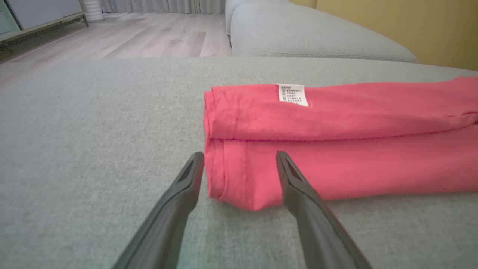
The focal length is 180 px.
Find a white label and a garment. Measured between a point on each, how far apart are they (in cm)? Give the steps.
White label: pixel (291, 92), depth ≈ 17.2 cm
Garment: pixel (381, 139), depth ≈ 15.5 cm
Offset in the image plane ≈ 8.6 cm
Depth offset = 17.2 - 15.5 = 1.7 cm
Distance = √(offset in the image plane² + depth offset²) = √(8.6² + 1.7²) = 8.8 cm
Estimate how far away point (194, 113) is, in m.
0.180
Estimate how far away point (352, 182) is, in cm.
11.9
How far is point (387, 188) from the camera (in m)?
0.117
